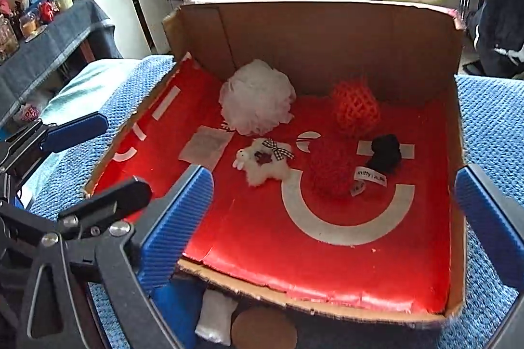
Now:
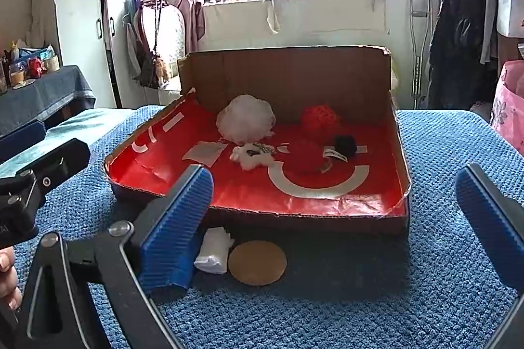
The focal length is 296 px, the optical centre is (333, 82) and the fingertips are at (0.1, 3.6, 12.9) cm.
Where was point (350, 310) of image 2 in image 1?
out of view
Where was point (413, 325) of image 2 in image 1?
out of view
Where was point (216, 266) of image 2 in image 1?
[219, 341]
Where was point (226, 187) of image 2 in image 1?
[227, 211]
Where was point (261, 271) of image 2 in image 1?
out of view
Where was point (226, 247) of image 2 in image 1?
[228, 313]
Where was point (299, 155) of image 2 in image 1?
[323, 168]
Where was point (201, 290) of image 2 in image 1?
out of view
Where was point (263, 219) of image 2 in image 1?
[266, 302]
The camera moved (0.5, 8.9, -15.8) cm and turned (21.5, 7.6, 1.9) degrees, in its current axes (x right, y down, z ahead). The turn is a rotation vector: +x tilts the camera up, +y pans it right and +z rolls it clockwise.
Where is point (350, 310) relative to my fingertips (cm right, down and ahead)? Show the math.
Match in image 1: out of view, so can't triangulate
Depth ≈ 18.5 cm
Right of the camera ≈ 1.4 cm
Down from the camera ≈ 18.3 cm
Offset = (right, down, depth) - fingertips = (1.4, 18.3, 18.5) - (0.1, 3.6, 12.9) = (1.3, 14.7, 5.6) cm
Between the fingers? no
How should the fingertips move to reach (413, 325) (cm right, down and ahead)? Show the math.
Match in image 1: out of view, so can't triangulate
Depth ≈ 16.4 cm
Right of the camera ≈ 6.2 cm
Down from the camera ≈ 18.7 cm
Offset = (right, down, depth) - fingertips = (6.2, 18.7, 16.4) - (0.1, 3.6, 12.9) = (6.1, 15.1, 3.5) cm
Between the fingers? no
